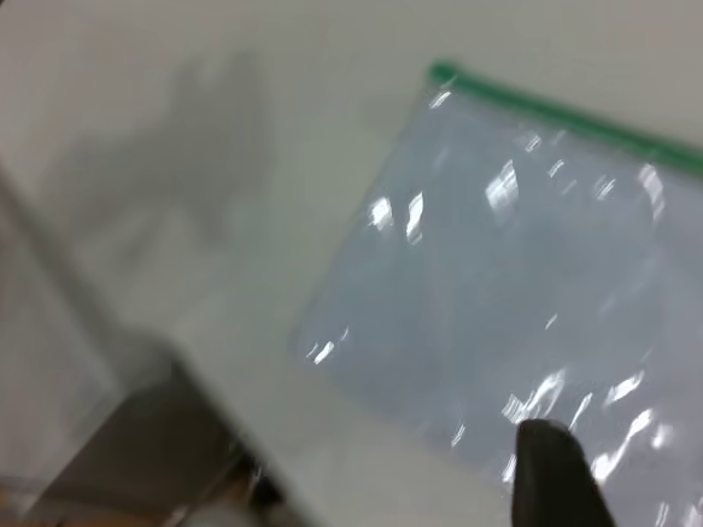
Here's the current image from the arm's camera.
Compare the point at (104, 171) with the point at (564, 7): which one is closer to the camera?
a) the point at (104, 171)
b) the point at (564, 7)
b
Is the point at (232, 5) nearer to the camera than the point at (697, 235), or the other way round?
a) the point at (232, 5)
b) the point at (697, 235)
b
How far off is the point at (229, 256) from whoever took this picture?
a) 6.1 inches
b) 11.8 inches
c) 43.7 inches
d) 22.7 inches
d
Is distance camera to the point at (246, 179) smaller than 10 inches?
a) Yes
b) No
b
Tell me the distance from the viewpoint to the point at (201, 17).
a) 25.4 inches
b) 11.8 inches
a
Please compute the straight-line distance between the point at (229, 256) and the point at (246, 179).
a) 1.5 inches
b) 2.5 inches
b
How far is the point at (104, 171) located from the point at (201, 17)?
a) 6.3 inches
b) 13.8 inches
a
